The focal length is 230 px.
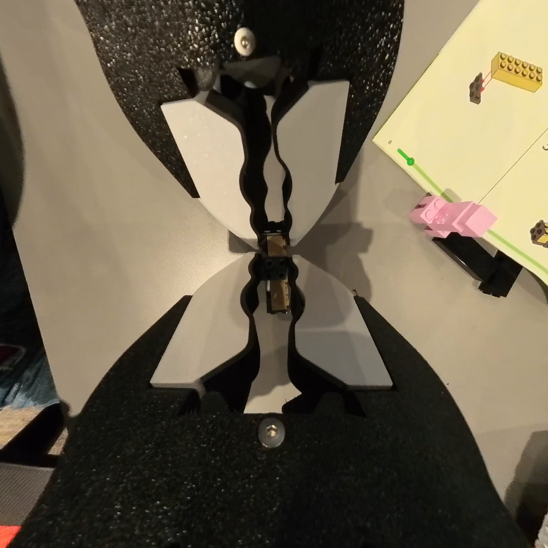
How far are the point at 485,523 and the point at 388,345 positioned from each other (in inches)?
1.55

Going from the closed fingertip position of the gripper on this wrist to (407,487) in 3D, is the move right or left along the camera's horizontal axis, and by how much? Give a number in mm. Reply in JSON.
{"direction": "right", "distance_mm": 24}

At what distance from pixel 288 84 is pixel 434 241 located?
13.7cm

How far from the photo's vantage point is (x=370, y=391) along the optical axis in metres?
0.062

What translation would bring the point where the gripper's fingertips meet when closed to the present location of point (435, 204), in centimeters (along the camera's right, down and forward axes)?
(10.2, -3.4, 0.2)

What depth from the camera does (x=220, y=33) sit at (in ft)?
0.213

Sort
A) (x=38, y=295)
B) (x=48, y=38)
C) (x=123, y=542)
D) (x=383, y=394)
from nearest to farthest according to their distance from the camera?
1. (x=123, y=542)
2. (x=383, y=394)
3. (x=48, y=38)
4. (x=38, y=295)

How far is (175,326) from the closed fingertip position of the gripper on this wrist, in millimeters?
78

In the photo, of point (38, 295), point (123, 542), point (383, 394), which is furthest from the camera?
point (38, 295)

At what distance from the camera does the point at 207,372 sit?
0.065 metres

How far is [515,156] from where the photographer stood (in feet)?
0.493

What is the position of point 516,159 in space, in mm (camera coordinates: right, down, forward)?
(158, -75, 150)

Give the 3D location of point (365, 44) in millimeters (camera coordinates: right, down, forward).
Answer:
(28, -70, 70)

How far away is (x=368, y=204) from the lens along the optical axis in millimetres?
158

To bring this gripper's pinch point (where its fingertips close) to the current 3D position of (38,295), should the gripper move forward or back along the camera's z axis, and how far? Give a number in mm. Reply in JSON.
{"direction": "forward", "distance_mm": 23}

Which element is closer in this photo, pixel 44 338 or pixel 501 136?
pixel 501 136

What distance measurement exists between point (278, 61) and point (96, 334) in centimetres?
20.8

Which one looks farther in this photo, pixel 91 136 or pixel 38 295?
pixel 38 295

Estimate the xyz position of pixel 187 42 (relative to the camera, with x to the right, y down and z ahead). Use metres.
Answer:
(-0.025, -0.067, 0.067)

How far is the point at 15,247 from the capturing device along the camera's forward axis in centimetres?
18.7

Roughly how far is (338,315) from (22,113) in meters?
0.216

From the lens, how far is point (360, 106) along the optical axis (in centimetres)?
8.3

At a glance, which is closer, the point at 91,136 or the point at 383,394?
the point at 383,394

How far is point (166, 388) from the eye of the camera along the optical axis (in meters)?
0.062

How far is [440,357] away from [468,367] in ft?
0.089

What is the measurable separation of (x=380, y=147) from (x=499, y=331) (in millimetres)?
174

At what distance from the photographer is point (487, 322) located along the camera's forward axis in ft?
0.596
